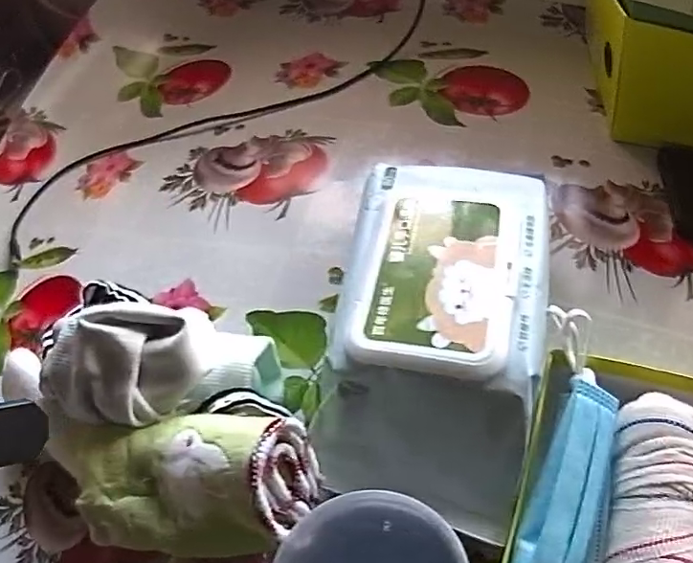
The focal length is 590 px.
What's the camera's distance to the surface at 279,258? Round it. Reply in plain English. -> The distance from the camera to the surface at 279,258 comes out to 14 inches.
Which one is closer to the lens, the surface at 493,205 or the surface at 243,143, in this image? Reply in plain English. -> Of the surface at 493,205 and the surface at 243,143, the lower depth value goes to the surface at 493,205.
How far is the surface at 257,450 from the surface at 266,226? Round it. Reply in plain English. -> Measured in 3D, the distance from the surface at 257,450 to the surface at 266,226 is 8 inches.
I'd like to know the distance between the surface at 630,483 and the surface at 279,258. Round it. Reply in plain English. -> Going straight from the surface at 630,483 to the surface at 279,258 covers 9 inches.
